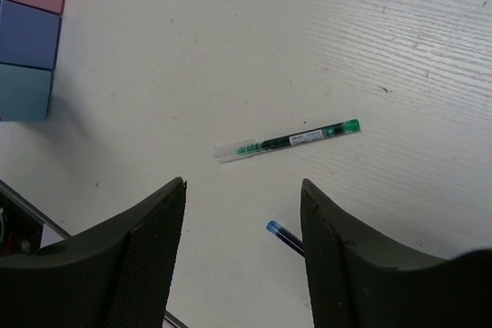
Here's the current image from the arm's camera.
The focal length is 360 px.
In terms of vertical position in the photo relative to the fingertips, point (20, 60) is further up.
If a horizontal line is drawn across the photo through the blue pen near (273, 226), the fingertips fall above it.
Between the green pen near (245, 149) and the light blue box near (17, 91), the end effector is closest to the green pen.
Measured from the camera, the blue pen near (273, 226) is 32cm away.
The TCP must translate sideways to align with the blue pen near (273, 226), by 2cm to the right.
